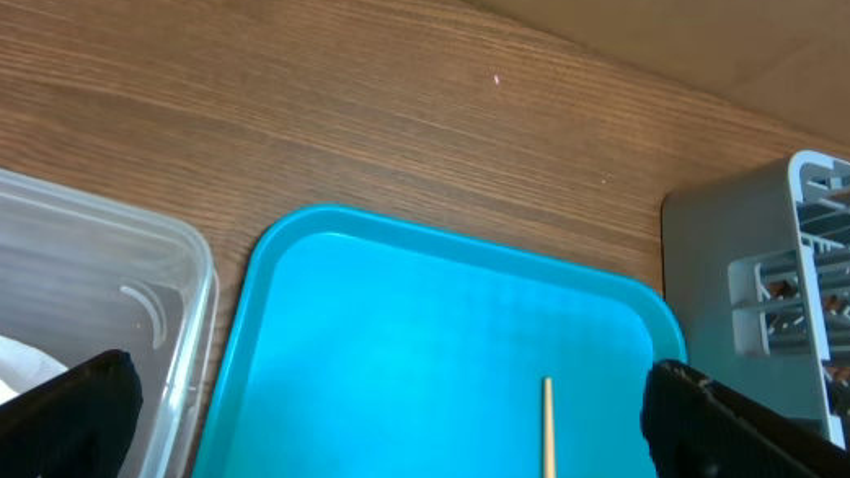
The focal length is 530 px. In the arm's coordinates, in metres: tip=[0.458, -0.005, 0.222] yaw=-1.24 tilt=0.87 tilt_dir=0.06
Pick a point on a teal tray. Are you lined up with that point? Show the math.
Teal tray: at (408, 327)
Spot straight below the gripper: (265, 389)
Error right in the image ~ 0.084 m
Error up in the image ~ 0.038 m
Image right, in the arm's axes = (cos(yaw), sin(yaw)) = (cos(-1.24), sin(-1.24)) = (0.325, -0.946)
Image up, in the arm's axes = (-sin(yaw), cos(yaw)) = (0.946, 0.325)
Move = error right * image right + error up * image up = 0.084 * (0.325, -0.946) + 0.038 * (0.946, 0.325) = (0.063, -0.067) m
Goal = tip + move = (0.458, -0.005) + (0.063, -0.067) = (0.521, -0.072) m
Length of the move = sqrt(0.063**2 + (-0.067)**2) = 0.092 m
Lined up (within 0.02 m)? 0.092 >= 0.02, so no
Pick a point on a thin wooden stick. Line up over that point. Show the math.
Thin wooden stick: at (548, 393)
Spot straight below the gripper: (265, 389)
Error right in the image ~ 0.179 m
Error up in the image ~ 0.000 m
Image right, in the arm's axes = (cos(yaw), sin(yaw)) = (cos(-1.24), sin(-1.24)) = (0.325, -0.946)
Image up, in the arm's axes = (-sin(yaw), cos(yaw)) = (0.946, 0.325)
Move = error right * image right + error up * image up = 0.179 * (0.325, -0.946) + 0.000 * (0.946, 0.325) = (0.058, -0.169) m
Goal = tip + move = (0.458, -0.005) + (0.058, -0.169) = (0.516, -0.174) m
Length of the move = sqrt(0.058**2 + (-0.169)**2) = 0.179 m
Lined up before the move (within 0.02 m)? 0.179 >= 0.02, so no
